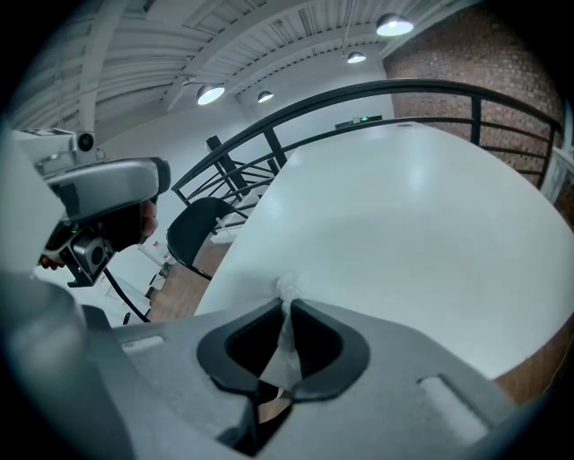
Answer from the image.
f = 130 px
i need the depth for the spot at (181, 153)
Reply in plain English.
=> In this image, the depth of the spot at (181, 153) is roughly 238.1 cm.
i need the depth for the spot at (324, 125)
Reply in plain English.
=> In this image, the depth of the spot at (324, 125) is roughly 422.2 cm.
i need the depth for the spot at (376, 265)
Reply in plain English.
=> In this image, the depth of the spot at (376, 265) is roughly 11.4 cm.
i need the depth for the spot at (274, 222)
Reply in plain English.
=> In this image, the depth of the spot at (274, 222) is roughly 23.0 cm.
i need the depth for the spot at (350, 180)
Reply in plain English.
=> In this image, the depth of the spot at (350, 180) is roughly 23.8 cm.
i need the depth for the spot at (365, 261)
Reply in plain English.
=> In this image, the depth of the spot at (365, 261) is roughly 12.2 cm.
